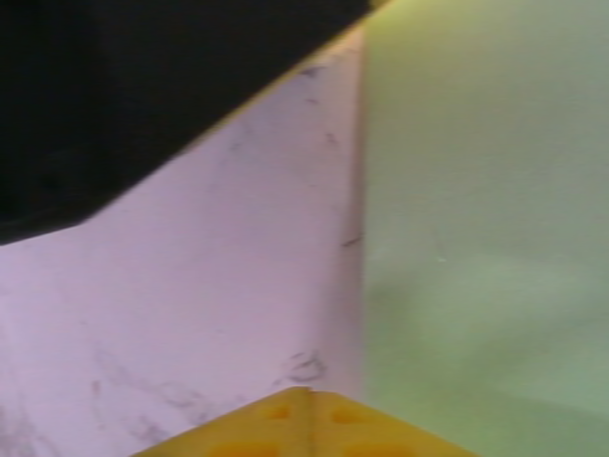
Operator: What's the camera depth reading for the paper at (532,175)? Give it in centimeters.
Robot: Approx. 8.2 cm.
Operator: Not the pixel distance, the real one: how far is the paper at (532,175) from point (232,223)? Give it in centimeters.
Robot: Approx. 7.6 cm.
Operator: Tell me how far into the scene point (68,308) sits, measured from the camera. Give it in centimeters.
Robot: Approx. 20.3 cm.
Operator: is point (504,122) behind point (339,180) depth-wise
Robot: No.
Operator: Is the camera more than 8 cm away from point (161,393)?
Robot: Yes.
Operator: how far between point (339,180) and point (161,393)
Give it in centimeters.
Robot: Approx. 10.5 cm.
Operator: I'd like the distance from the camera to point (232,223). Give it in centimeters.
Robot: Approx. 13.1 cm.
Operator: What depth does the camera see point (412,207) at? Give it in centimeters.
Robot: Approx. 9.7 cm.
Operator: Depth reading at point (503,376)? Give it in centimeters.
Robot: Approx. 9.0 cm.
